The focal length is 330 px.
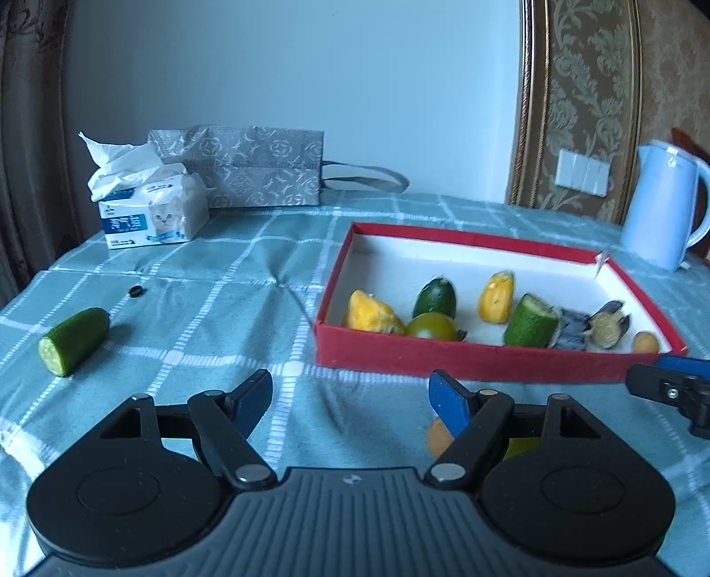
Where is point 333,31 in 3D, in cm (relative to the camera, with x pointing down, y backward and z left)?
(-59.3, -57.0, 3.9)

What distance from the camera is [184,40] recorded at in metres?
0.56

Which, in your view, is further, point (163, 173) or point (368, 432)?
point (163, 173)

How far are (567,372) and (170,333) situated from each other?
0.945 feet

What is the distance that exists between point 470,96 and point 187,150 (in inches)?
23.96

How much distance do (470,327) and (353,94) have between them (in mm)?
628

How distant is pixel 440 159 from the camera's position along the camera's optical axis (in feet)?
2.33

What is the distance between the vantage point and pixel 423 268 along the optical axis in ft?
1.08

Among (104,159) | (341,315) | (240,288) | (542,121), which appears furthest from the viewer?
(542,121)

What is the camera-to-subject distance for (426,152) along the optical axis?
2.313 feet

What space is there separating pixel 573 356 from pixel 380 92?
682 mm

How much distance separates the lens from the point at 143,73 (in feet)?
1.95

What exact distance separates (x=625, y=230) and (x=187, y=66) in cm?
105.0

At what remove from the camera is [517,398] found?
0.19 meters

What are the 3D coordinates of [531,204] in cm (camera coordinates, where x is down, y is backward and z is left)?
(-21.6, -67.9, -42.6)

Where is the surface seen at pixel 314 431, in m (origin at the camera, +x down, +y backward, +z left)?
(0.072, -0.165, 0.019)

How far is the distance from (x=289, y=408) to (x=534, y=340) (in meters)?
0.17

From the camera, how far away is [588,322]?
0.20 m

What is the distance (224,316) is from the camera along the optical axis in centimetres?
25.0

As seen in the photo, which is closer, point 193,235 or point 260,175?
point 193,235

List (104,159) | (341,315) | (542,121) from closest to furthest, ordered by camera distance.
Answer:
(341,315) < (104,159) < (542,121)

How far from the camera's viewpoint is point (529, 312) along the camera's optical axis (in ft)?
0.68

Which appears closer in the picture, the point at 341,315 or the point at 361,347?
the point at 361,347
